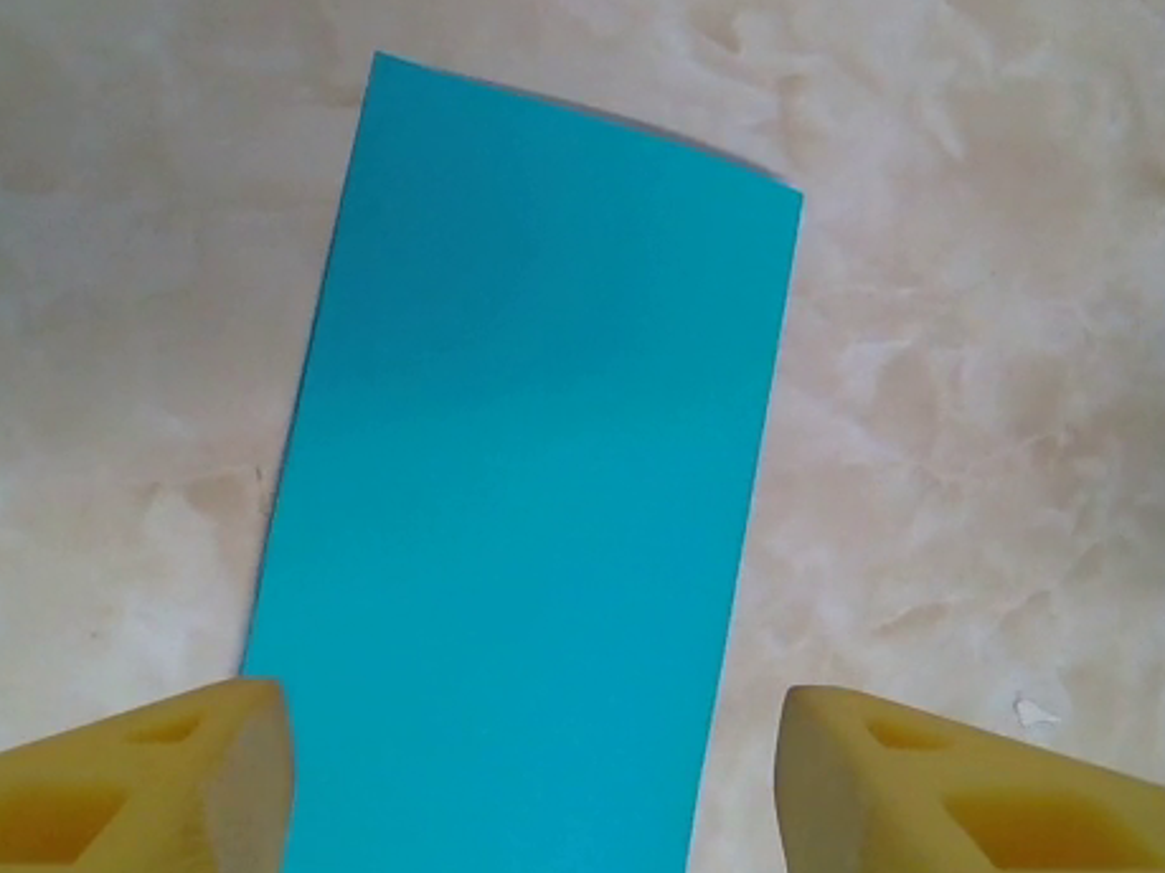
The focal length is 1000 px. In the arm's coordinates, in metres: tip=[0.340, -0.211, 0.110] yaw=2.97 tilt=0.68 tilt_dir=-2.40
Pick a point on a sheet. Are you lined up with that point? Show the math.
Sheet: at (519, 513)
Going straight down, the gripper lands at: (296, 591)
Error right in the image ≈ 0.043 m
Error up in the image ≈ 0.013 m
Image right, in the arm's axes = (cos(yaw), sin(yaw)) = (cos(2.97), sin(2.97)) = (-0.985, 0.171)
Image up, in the arm's axes = (-sin(yaw), cos(yaw)) = (-0.171, -0.985)
Move = error right * image right + error up * image up = 0.043 * (-0.985, 0.171) + 0.013 * (-0.171, -0.985) = (-0.045, -0.005) m
New position = tip + move = (0.340, -0.211) + (-0.045, -0.005) = (0.295, -0.216) m
Length of the move = sqrt((-0.045)^2 + (-0.005)^2) = 0.045 m
Lined up (within 0.02 m)? 0.045 >= 0.02, so no
